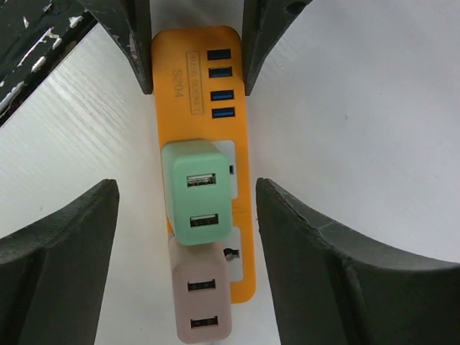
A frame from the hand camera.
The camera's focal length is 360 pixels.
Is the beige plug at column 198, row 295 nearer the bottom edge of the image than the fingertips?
Yes.
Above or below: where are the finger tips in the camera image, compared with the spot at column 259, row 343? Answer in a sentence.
In the camera image, the finger tips are above the spot at column 259, row 343.
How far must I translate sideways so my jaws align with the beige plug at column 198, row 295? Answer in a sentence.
The left-right offset of the beige plug at column 198, row 295 with respect to the end effector is 0.6cm to the right.
